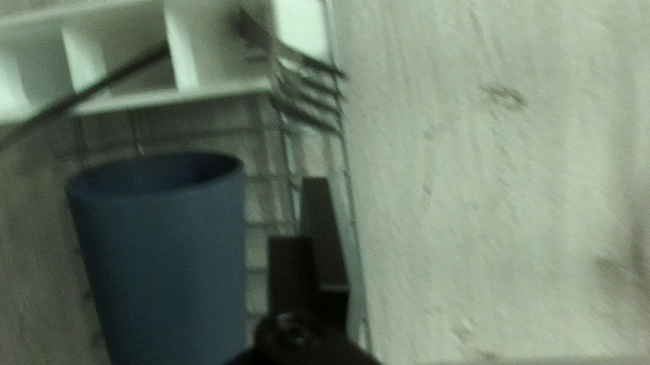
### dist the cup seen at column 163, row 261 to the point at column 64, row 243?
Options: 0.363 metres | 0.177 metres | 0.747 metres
0.177 metres

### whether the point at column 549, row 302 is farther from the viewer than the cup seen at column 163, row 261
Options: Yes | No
Yes

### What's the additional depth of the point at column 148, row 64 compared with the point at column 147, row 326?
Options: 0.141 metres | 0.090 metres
0.090 metres

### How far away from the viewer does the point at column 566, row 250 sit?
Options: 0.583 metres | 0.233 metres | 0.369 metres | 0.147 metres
0.369 metres

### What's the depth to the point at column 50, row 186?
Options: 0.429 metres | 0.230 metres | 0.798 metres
0.429 metres

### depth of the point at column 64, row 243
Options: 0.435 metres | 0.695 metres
0.435 metres

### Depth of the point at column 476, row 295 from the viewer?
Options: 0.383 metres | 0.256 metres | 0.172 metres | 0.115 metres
0.383 metres

